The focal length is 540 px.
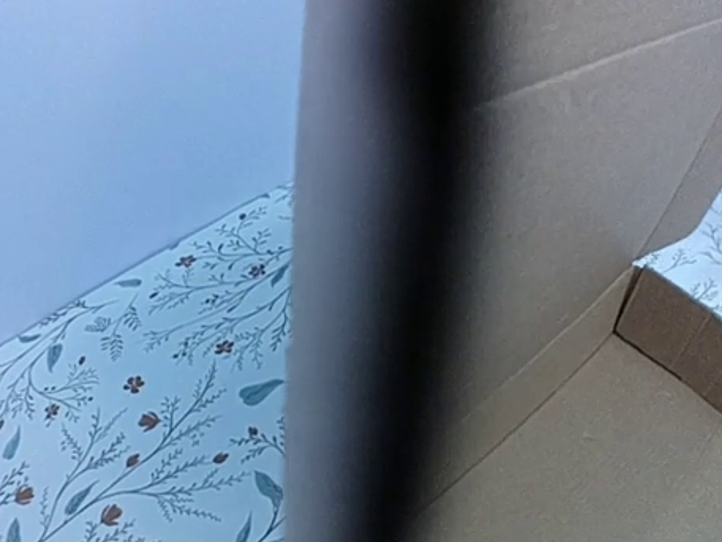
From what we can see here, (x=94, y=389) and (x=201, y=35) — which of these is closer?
(x=94, y=389)

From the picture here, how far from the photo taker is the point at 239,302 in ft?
1.407

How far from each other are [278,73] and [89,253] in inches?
9.93

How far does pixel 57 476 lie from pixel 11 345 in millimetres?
169

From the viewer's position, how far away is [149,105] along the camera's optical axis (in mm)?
429

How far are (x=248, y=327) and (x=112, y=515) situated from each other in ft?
0.575

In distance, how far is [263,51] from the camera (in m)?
0.484

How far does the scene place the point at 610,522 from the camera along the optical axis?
0.787 ft

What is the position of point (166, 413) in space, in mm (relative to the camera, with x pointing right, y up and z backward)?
(-134, -98, -347)

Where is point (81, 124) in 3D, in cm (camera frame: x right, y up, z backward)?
(-22.8, 12.4, -39.2)

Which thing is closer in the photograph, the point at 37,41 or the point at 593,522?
the point at 593,522

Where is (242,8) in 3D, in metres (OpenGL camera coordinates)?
(-0.106, 0.242, -0.447)

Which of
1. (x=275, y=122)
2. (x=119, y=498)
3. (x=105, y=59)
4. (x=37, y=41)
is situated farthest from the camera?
(x=275, y=122)

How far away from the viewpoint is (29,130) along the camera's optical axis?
1.185ft

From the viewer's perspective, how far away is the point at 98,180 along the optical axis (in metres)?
0.425

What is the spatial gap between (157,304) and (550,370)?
32.2 centimetres

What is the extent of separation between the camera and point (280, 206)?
539mm

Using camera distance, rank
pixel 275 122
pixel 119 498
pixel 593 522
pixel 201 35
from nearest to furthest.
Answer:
pixel 593 522, pixel 119 498, pixel 201 35, pixel 275 122

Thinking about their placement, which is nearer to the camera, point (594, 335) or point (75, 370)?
point (594, 335)

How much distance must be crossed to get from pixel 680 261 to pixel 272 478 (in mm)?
383

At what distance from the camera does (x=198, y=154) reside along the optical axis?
48.5cm

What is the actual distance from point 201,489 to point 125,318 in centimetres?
18.9

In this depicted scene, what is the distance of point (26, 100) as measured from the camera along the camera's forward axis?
13.75 inches
